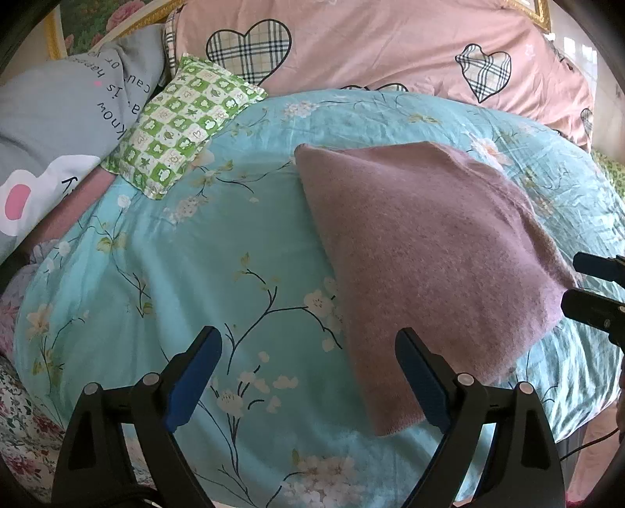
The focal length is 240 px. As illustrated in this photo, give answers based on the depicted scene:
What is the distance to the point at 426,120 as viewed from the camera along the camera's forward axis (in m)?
0.386

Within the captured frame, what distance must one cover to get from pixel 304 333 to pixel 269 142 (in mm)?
356

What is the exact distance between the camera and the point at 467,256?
0.149 m

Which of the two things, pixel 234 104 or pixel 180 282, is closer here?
pixel 180 282

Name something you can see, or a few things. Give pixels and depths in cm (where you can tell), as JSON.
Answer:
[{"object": "grey printed pillow", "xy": [63, 117]}, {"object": "turquoise flowered bedcover", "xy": [219, 250], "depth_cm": 26.5}, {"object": "mauve knitted garment", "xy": [425, 257], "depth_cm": 15.7}, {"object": "green checked small pillow", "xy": [180, 121], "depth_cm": 38.8}]

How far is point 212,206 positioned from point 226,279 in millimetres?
136

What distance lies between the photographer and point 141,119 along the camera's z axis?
0.353 m

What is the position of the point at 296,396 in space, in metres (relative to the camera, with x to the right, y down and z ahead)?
(-0.009, 0.104, 0.164)

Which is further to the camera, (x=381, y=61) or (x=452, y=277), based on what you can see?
(x=381, y=61)

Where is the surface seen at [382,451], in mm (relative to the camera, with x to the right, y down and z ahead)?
(56, 144, 133)

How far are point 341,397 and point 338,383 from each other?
12 mm

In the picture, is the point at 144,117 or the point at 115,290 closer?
the point at 115,290

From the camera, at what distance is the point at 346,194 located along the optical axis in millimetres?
207

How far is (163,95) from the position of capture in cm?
37.0

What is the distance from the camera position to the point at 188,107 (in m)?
0.394

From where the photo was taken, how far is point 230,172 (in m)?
0.366

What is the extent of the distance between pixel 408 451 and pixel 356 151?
0.338 meters

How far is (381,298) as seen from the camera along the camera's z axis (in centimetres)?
15.4
